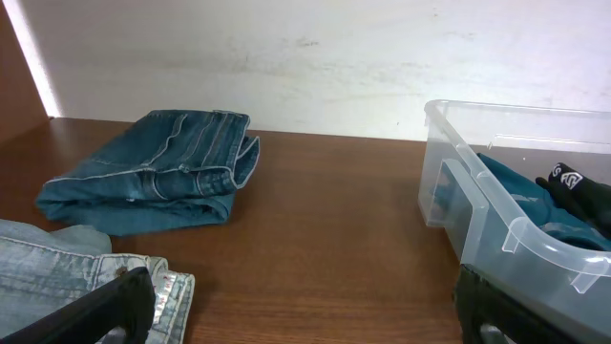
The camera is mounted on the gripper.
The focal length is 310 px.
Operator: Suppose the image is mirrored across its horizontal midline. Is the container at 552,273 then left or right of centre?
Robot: right
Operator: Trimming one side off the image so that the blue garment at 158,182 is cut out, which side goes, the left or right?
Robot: left
